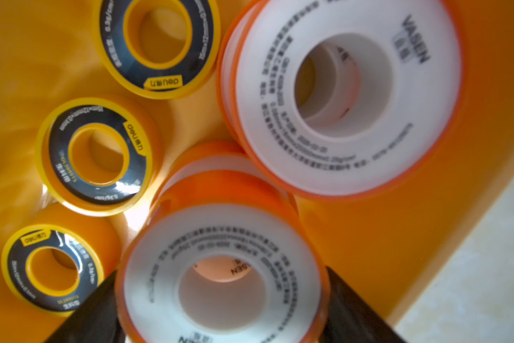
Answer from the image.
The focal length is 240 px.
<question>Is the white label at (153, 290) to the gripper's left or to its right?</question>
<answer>left</answer>
